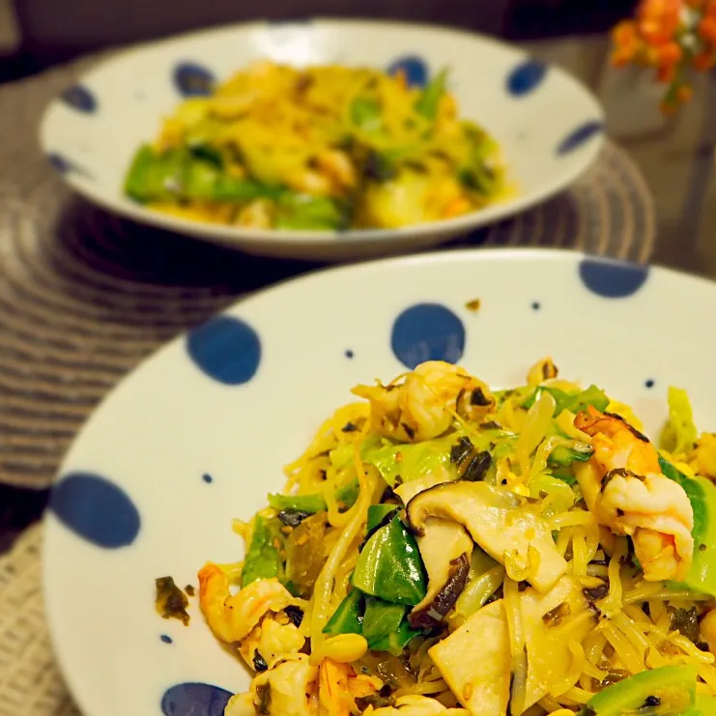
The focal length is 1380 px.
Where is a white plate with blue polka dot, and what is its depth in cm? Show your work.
Location: (207, 58)
Edges: (44, 120), (601, 116)
Size in pixels = √((601 − 44)² + (120 − 116)²) = 557 px
Real size ≈ 25.5 cm
Distance = focal length × real size / size in pixels = 1380 × 25.5 / 557 = 63.2 cm
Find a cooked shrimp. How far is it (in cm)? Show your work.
Location: (639, 496)
Edges: (592, 409), (681, 577)
Size in pixels = √((681 − 592)² + (577 − 409)²) = 190 px
Real size ≈ 4.7 cm
Distance = focal length × real size / size in pixels = 1380 × 4.7 / 190 = 34.1 cm
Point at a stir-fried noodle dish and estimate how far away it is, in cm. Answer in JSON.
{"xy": [532, 605], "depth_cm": 34.2}
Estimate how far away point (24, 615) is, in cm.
42.4
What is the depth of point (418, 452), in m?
0.374
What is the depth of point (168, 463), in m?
0.385
